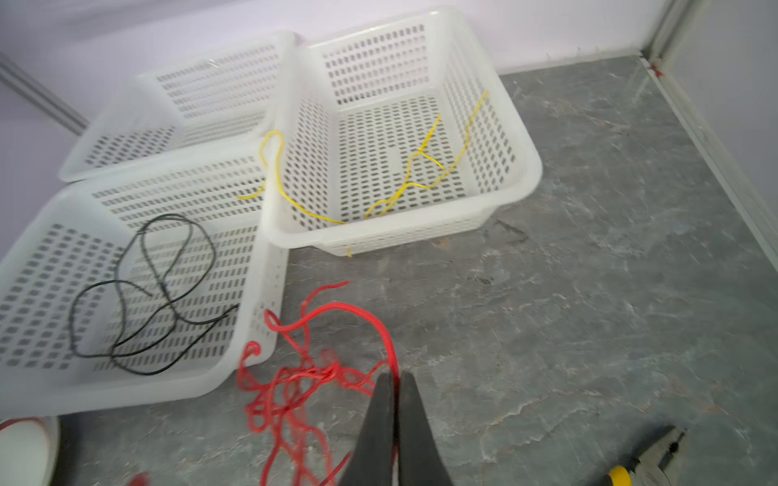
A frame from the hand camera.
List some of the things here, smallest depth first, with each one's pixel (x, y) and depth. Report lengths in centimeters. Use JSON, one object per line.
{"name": "white plastic basket", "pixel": [354, 107], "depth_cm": 48.2}
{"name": "white plastic basket", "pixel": [225, 96], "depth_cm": 54.8}

